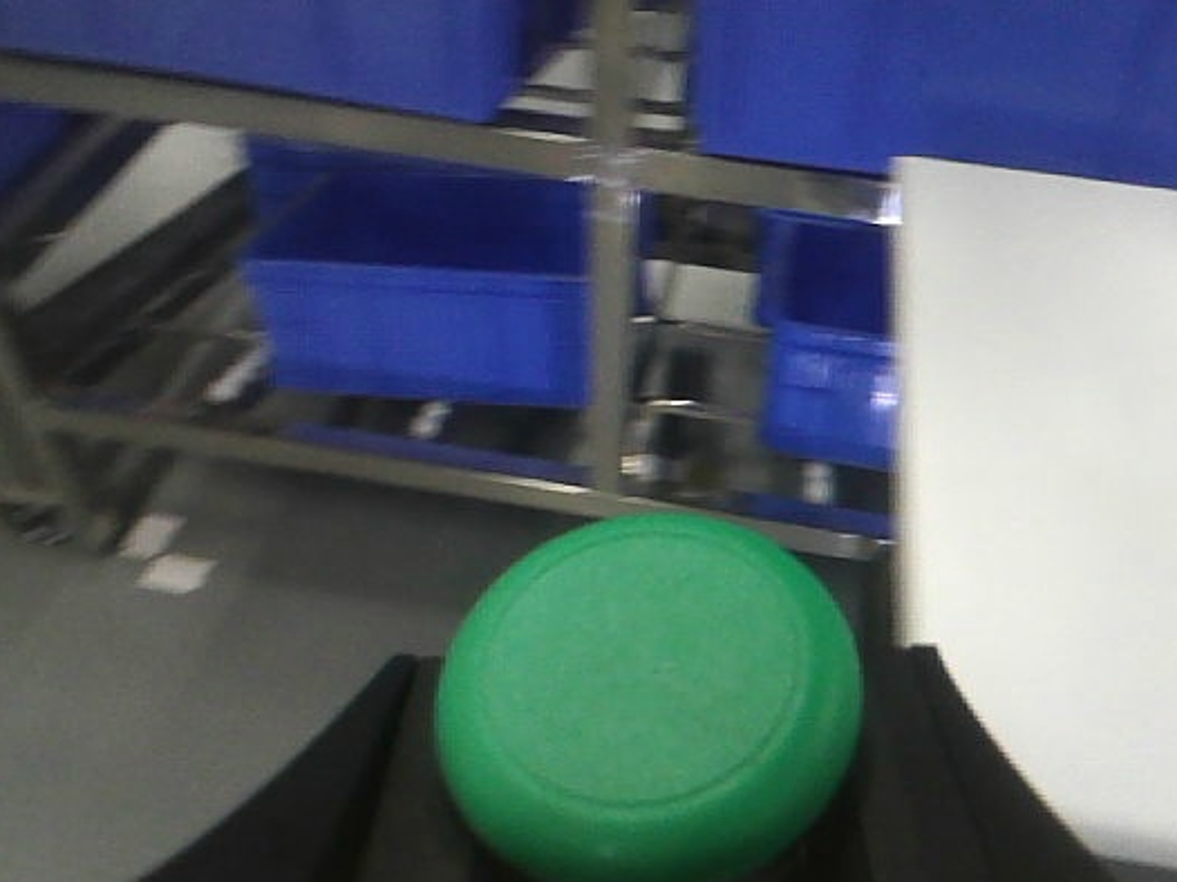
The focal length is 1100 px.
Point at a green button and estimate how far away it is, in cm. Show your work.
Location: (652, 697)
Edges: (437, 708), (860, 708)
Size in the image = 860 - 437 = 423 px
Real size: about 3.6 cm
Depth = focal length * real size / size in the image = 1100 * 3.6 / 423 = 9.4 cm
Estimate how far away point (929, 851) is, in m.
0.084
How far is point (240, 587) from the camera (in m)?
1.386
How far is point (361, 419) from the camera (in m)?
1.449
